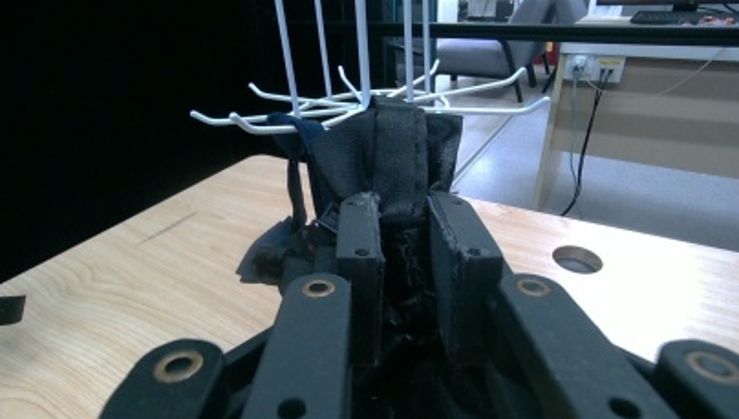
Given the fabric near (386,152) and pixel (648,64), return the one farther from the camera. Pixel (648,64)
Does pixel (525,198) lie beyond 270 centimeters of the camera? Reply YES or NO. NO
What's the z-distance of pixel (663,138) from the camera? Approx. 127.6 centimeters
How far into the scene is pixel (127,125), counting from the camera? Approx. 111.2 centimeters
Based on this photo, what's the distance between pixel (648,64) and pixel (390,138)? Approx. 143.5 centimeters
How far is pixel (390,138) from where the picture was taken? Approx. 11.0 centimeters
